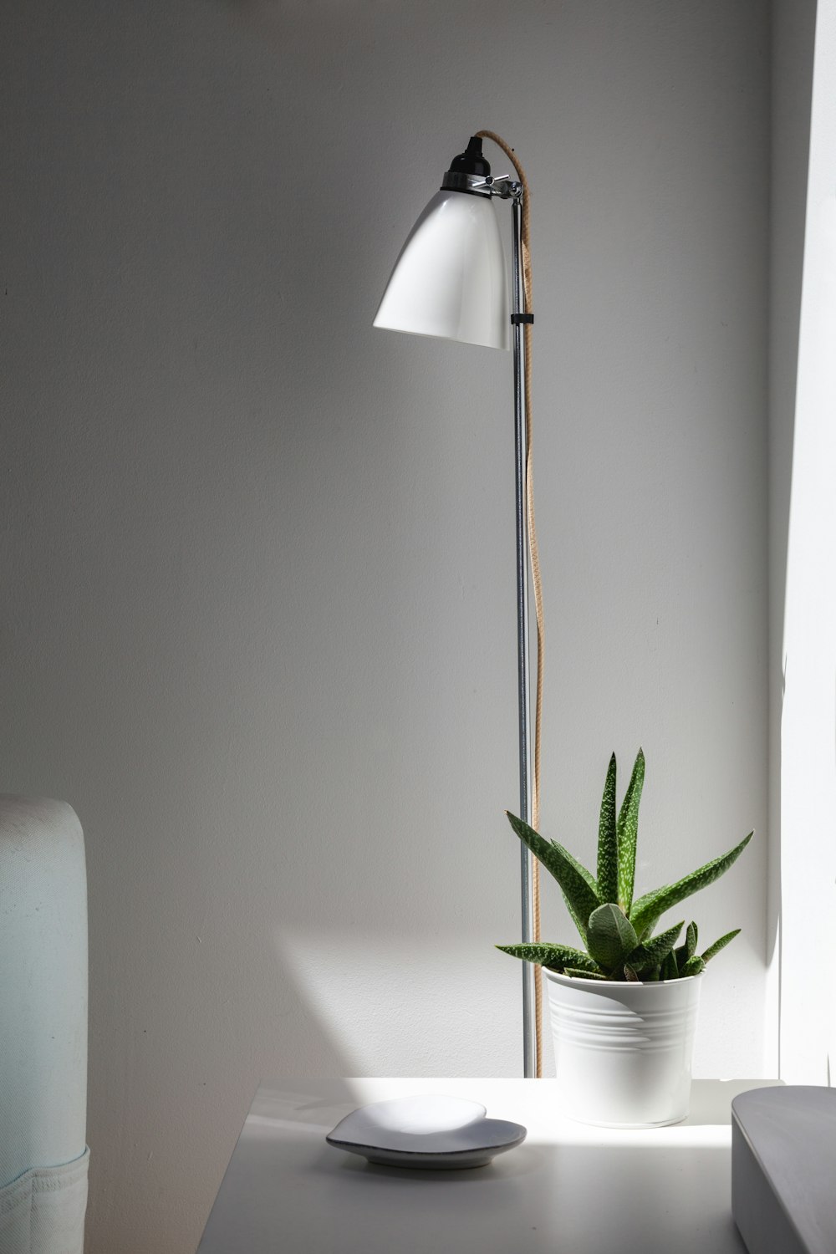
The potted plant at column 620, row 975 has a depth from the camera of 1.43 meters.
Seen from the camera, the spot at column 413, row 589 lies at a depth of 1.92 meters.
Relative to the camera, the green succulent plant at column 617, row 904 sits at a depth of 1.44 meters.
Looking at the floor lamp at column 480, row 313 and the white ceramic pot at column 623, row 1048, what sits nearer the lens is the white ceramic pot.
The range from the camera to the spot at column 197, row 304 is 1.92 meters.
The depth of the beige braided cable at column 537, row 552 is 1.82 meters.
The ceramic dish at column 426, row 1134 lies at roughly 1.35 meters from the camera.
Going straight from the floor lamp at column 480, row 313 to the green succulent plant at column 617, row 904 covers 0.59 meters.
